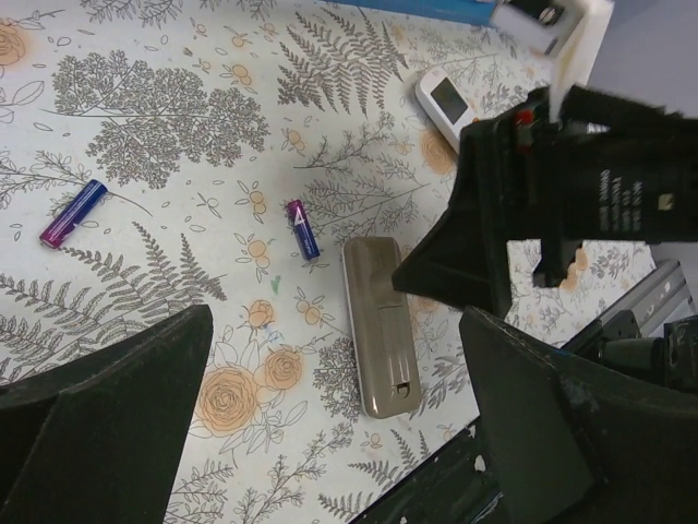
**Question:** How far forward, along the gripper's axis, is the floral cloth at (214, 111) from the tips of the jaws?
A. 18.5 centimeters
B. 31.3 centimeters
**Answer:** A

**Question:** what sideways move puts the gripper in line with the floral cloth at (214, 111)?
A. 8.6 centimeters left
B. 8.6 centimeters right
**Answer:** A

